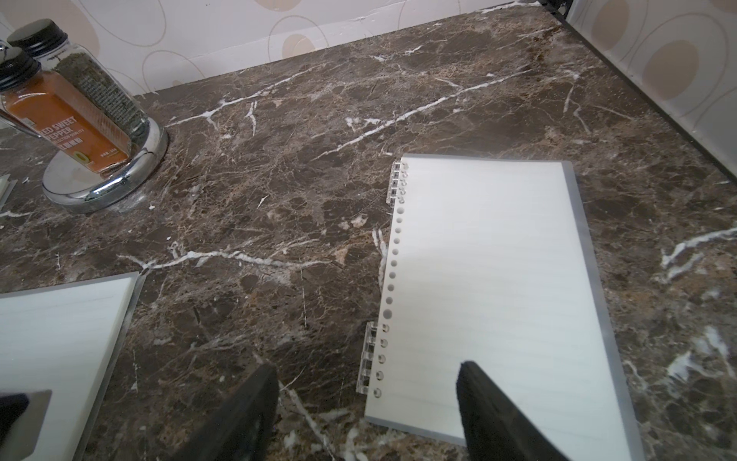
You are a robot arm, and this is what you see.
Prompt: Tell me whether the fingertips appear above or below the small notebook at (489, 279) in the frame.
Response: Below

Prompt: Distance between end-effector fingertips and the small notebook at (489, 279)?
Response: Roughly 13.7 cm

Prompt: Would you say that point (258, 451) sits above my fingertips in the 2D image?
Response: No

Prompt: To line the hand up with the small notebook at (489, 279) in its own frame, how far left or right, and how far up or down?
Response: Right: 9.2 cm / down: 3.1 cm

